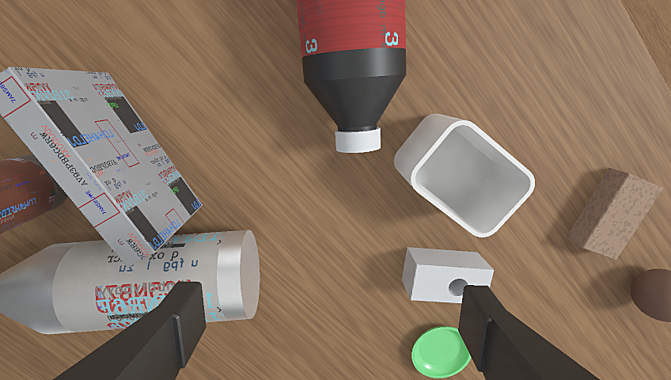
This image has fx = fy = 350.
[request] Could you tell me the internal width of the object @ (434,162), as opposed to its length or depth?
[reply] 2 inches
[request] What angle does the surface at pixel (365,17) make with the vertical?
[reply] 81°
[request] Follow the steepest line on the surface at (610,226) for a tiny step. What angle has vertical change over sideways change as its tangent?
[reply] 0°
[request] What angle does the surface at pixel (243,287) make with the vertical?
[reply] 2°
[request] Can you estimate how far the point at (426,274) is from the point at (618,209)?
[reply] 6 inches
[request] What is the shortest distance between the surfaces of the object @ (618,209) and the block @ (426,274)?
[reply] 3 inches
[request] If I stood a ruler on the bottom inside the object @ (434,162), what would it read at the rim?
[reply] 2 inches
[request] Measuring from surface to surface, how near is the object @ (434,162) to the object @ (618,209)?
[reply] 3 inches
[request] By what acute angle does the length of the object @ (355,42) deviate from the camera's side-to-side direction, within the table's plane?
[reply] 86°
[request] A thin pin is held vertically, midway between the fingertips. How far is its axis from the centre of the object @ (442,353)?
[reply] 8 inches
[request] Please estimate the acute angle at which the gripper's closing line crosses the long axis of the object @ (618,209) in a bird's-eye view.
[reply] 70°
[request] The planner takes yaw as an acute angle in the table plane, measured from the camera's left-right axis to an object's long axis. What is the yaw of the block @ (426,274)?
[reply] 6°
